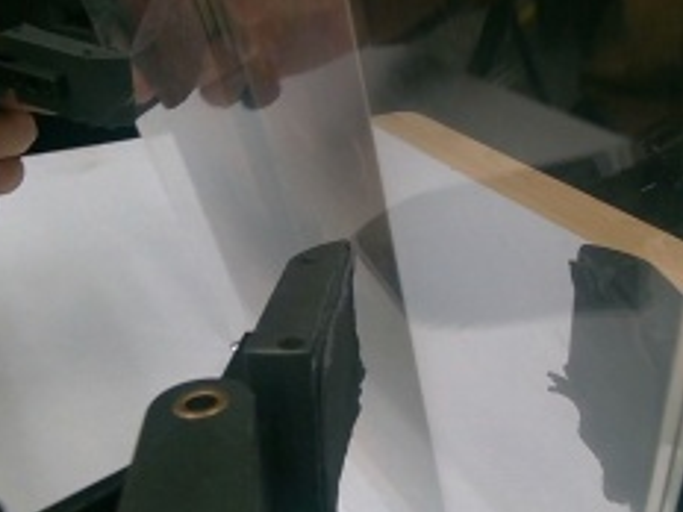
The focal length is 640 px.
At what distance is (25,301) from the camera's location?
386 mm

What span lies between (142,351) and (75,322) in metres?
0.05

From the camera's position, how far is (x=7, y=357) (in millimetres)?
344

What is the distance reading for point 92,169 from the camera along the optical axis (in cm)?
54.6

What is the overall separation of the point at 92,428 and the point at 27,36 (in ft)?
0.57

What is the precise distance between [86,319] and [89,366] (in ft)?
0.14

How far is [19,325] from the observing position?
0.37 metres

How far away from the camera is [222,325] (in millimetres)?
366

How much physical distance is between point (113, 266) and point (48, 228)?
0.08m

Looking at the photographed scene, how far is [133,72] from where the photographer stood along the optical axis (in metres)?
0.22

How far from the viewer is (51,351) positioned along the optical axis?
13.71 inches

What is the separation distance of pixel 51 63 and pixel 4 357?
192 millimetres

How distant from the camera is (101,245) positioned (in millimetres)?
442

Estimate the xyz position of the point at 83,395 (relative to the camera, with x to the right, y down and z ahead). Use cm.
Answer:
(-12.1, 6.6, 31.9)

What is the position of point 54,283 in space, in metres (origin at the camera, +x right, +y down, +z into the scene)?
(-0.169, 0.017, 0.401)

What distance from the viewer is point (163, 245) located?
44.3cm

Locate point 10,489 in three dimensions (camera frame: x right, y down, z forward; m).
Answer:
(-0.132, 0.095, 0.274)

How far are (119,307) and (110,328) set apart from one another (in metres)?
0.02
